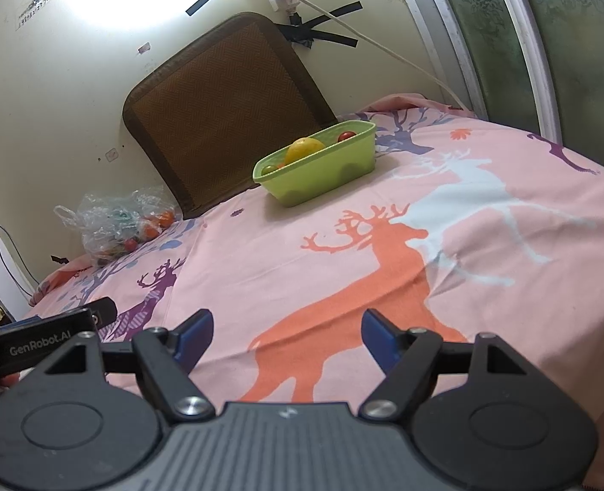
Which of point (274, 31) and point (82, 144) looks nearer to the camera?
point (274, 31)

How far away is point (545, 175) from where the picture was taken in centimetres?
22.2

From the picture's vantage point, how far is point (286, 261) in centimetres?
30.4

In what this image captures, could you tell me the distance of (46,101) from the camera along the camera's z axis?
1.828 feet

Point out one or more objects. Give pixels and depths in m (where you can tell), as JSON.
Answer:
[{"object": "pink deer-print cloth", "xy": [293, 264], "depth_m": 0.294}, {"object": "brown woven mat", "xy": [225, 110], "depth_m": 0.610}, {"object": "yellow fruit", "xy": [303, 148], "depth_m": 0.403}, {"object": "green plastic basket", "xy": [323, 170], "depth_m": 0.386}, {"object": "clear plastic bag", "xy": [118, 224]}]

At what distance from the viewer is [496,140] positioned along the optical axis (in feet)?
1.040

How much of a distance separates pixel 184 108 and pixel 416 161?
1.612 feet

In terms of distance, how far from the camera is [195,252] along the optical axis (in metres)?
0.407

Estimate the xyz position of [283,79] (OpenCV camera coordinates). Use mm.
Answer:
(-34, -337, 586)

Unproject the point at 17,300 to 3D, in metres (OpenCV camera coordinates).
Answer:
(-0.919, 0.186, 0.717)

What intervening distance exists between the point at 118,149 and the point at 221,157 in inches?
10.44

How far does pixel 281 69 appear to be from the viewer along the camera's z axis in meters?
0.577

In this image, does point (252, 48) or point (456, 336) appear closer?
point (456, 336)

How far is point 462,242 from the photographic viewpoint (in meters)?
0.214

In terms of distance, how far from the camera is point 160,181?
0.688 metres

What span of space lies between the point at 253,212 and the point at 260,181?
8.0cm

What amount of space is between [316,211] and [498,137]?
0.246 meters

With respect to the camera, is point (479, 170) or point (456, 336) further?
point (479, 170)
